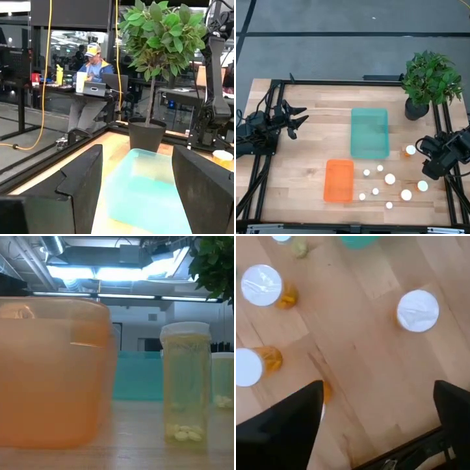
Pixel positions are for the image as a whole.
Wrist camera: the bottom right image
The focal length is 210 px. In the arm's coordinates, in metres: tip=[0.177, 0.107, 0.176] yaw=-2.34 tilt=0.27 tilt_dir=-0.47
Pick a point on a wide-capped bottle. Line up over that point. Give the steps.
Wide-capped bottle: pixel (417, 309)
Going straight down, the gripper lands at: (382, 353)
Offset right in the image ≈ 0.037 m
Offset up in the image ≈ 0.054 m
Image right, in the arm's axes = (cos(yaw), sin(yaw)) = (cos(-2.34), sin(-2.34)) = (-0.696, -0.718)
Image up, in the arm's axes = (-sin(yaw), cos(yaw)) = (0.718, -0.696)
Move = offset right × image right + offset up × image up = 0.037 × (-0.696, -0.718) + 0.054 × (0.718, -0.696) = (0.013, -0.064) m
New position = tip + move = (0.177, 0.107) + (0.013, -0.064) = (0.190, 0.043) m
Distance to move = √(0.013² + (-0.064)²) = 0.065 m
Lined up before moving (within 0.02 m)? 0.065 ≥ 0.02, so no
